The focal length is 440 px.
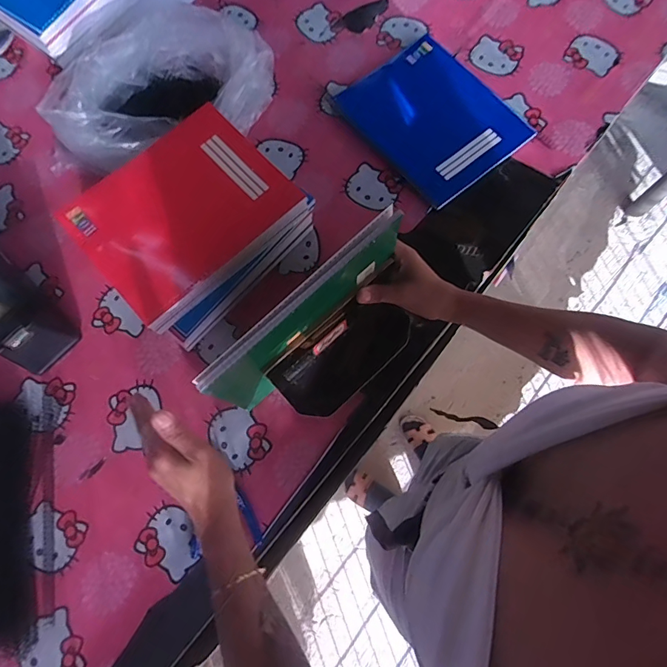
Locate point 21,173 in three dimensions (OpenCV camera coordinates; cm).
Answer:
(-49.6, -25.5, 69.2)

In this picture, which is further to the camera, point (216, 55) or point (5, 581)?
point (216, 55)

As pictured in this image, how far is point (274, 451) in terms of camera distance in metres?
0.561

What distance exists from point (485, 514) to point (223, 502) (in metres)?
0.254

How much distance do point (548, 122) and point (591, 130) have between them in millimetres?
71

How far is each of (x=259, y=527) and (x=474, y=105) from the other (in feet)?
2.261

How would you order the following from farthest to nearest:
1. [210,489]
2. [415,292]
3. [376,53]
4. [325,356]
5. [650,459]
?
[376,53]
[325,356]
[415,292]
[210,489]
[650,459]

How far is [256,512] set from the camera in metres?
0.539

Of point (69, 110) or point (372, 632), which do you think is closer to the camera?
point (69, 110)

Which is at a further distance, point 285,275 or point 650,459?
point 285,275

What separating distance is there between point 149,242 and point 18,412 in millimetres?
291

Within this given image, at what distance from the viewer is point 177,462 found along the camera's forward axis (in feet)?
1.378

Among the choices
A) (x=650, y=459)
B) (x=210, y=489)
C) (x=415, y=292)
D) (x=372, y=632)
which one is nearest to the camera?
(x=650, y=459)

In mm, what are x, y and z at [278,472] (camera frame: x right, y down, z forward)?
(-70, 177, 553)

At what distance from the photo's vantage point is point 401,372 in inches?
23.58

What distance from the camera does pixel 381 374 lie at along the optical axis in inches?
23.27

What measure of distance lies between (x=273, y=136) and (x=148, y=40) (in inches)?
9.05

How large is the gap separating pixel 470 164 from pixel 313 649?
1366 millimetres

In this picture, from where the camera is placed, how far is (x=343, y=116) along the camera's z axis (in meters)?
0.695

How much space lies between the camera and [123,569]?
1.730 ft

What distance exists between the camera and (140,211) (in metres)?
0.542

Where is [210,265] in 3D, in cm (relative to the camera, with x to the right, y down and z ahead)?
(-15.1, -8.3, 53.4)

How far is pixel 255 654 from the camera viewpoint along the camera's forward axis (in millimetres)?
364
